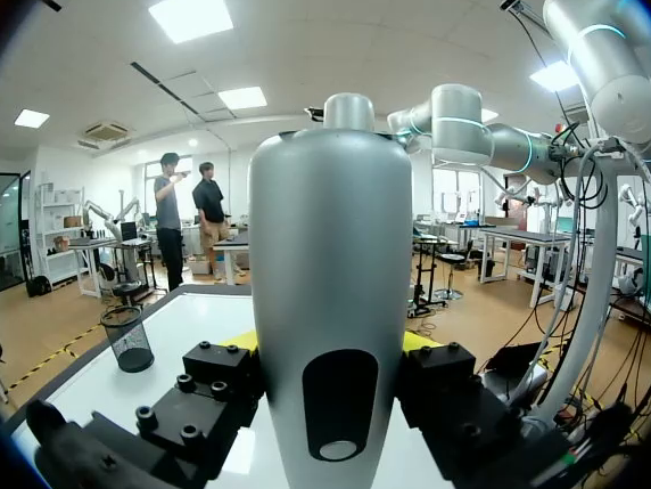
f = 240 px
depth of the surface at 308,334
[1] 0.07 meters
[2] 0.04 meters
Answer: 1
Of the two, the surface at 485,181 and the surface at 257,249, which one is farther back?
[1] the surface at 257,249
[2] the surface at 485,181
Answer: 2
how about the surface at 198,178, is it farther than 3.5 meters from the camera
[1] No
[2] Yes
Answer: 2
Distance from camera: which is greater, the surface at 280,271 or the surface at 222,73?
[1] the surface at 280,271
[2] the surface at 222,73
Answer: 2
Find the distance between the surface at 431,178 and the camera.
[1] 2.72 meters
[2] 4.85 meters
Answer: 2
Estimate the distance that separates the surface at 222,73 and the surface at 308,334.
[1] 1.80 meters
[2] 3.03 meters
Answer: 2
